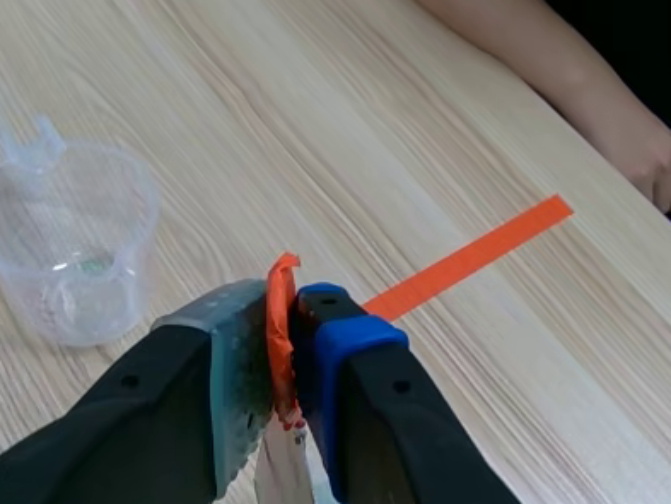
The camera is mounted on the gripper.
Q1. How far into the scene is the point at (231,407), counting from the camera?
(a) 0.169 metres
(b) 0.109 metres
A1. b

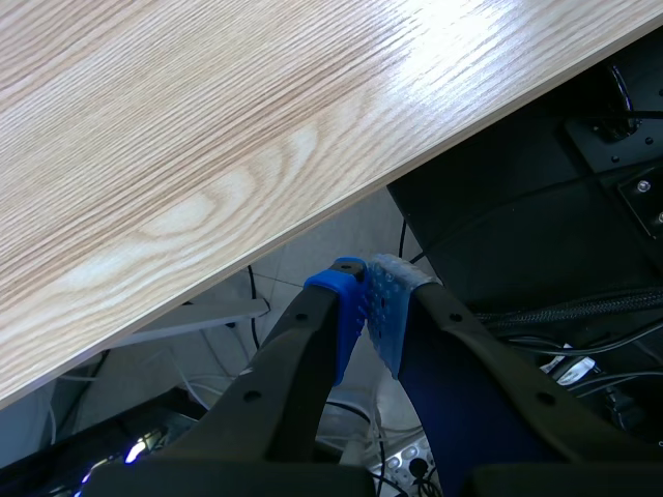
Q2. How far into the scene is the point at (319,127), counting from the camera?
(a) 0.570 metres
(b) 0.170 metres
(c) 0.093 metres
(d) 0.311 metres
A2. b

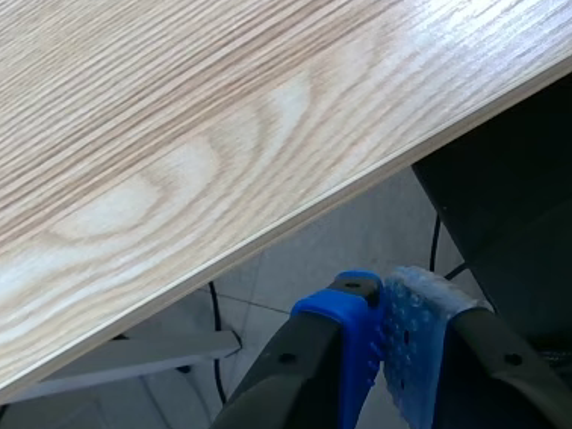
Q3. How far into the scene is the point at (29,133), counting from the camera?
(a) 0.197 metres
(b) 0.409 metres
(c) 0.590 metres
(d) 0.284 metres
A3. a

